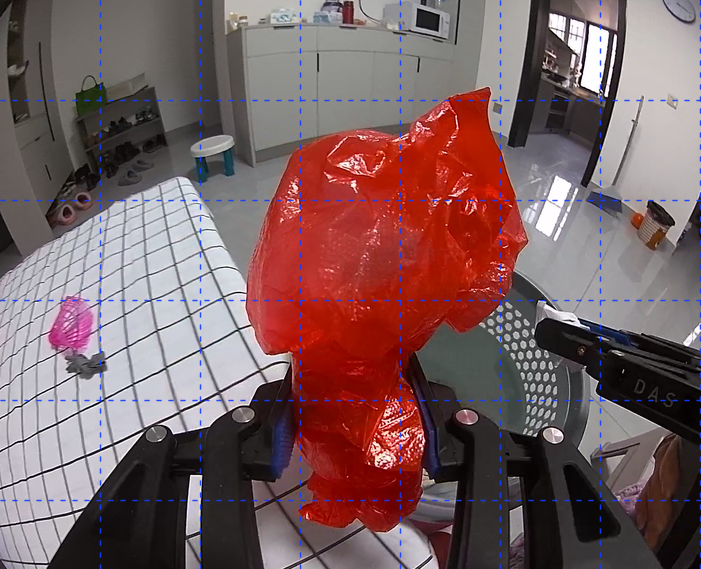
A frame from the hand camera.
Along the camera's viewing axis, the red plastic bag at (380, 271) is 61mm out.
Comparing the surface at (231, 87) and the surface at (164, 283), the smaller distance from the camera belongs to the surface at (164, 283).
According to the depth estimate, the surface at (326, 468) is 82mm from the camera.
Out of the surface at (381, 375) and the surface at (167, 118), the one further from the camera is the surface at (167, 118).
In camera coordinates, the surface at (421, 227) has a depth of 61mm.
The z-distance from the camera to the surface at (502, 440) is 62mm.
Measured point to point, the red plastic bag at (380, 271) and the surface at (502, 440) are 54mm apart.
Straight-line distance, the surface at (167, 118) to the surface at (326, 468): 3137mm.
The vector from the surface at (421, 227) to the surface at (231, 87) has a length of 1912mm.
